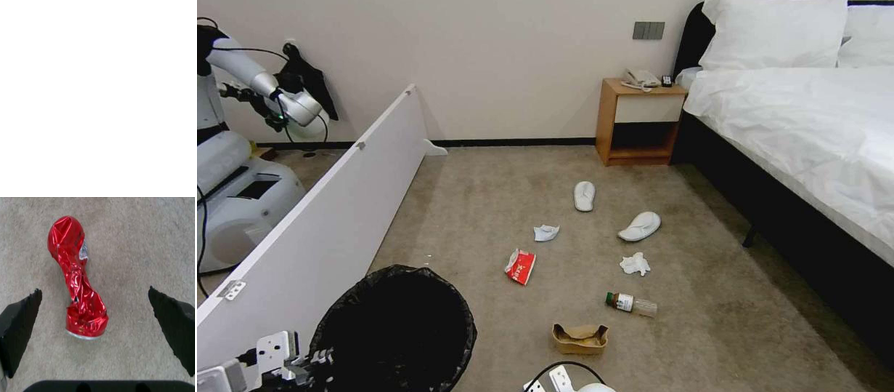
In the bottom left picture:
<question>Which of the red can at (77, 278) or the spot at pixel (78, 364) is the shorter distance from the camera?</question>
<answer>the red can at (77, 278)</answer>
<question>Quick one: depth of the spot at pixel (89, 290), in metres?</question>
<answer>0.155 metres</answer>
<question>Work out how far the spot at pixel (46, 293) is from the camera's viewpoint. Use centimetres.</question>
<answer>21.6 centimetres</answer>
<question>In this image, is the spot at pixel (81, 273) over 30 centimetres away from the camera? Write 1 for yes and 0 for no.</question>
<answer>0</answer>
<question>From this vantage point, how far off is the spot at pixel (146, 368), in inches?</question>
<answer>6.8 inches</answer>
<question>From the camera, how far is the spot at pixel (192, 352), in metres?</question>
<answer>0.084 metres</answer>
